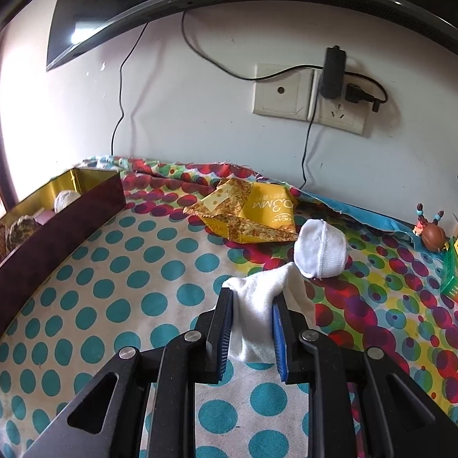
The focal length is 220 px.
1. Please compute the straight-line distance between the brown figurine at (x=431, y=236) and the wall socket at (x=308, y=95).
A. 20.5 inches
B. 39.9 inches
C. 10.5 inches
C
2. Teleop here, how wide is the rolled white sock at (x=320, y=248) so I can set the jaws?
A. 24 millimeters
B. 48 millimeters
B
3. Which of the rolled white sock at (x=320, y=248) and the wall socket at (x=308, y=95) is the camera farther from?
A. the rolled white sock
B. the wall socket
B
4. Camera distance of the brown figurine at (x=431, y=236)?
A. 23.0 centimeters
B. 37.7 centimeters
A
